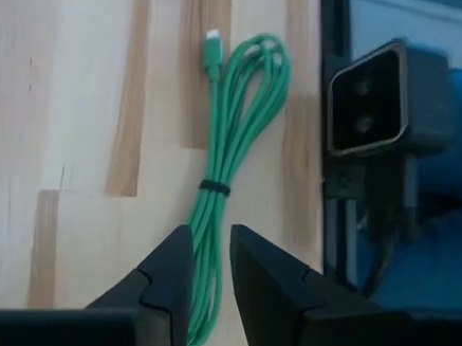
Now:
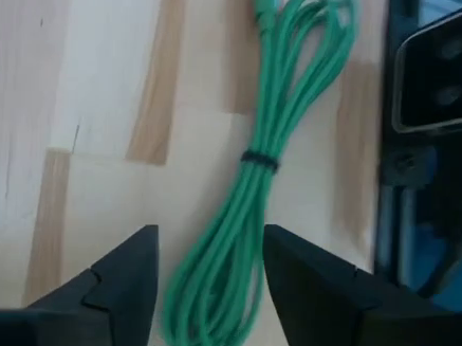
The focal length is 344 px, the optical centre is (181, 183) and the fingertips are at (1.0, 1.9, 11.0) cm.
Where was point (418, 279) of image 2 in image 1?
[361, 278]
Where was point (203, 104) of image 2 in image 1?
[165, 143]
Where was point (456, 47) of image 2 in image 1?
[365, 86]
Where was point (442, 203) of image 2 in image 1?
[373, 212]
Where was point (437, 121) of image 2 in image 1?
[358, 145]
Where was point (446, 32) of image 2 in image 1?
[357, 74]
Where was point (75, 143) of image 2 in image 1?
[62, 182]
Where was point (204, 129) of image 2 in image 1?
[167, 165]
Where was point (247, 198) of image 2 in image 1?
[205, 219]
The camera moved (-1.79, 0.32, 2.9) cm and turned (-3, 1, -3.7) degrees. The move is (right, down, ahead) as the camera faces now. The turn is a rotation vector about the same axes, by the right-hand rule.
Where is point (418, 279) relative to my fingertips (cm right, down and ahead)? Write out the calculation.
Same point in image 1: (361, 278)
Lens distortion: small
Corrected for the turn = (361, 278) rotated by (3, -1, 3.7) degrees = (345, 269)
Parallax in x = 345 − 418 = -73 px
Pixels from centre = 345 − 181 = 164 px
Depth = (focal length × move right − pixels from centre × move ahead) / parallax = (344 × (-1.79) − 164 × 2.9) / (-73) = (-615.76 − 475.6) / (-73) = -1091.36 / (-73) = 15.0 cm
Right of the camera = (x − centre x) × depth / focal length = (418 − 181) × 15.0 / 344 = 10.3 cm
Down from the camera = (y − centre y) × depth / focal length = (279 − 183) × 15.0 / 344 = 4.2 cm
Offset = (right, down, depth) − fingertips = (10.3, 4.2, 15.0) − (1.0, 1.9, 11.0) = (9.3, 2.3, 4.0) cm
Between the fingers? no
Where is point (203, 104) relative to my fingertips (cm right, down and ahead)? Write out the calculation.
Same point in image 1: (165, 143)
Lens distortion: small
Corrected for the turn = (165, 143) rotated by (3, -1, 3.7) degrees = (162, 123)
Parallax in x = 162 − 203 = -41 px
Pixels from centre = 162 − 181 = -19 px
Depth = (focal length × move right − pixels from centre × move ahead) / parallax = (344 × (-1.79) − (-19) × 2.9) / (-41) = (-615.76 − (-55.1)) / (-41) = -560.66 / (-41) = 13.7 cm
Right of the camera = (x − centre x) × depth / focal length = (203 − 181) × 13.7 / 344 = 0.9 cm
Down from the camera = (y − centre y) × depth / focal length = (104 − 183) × 13.7 / 344 = -3.1 cm
Offset = (right, down, depth) − fingertips = (0.9, -3.1, 13.7) − (1.0, 1.9, 11.0) = (-0.1, -5.0, 2.7) cm
Between the fingers? no
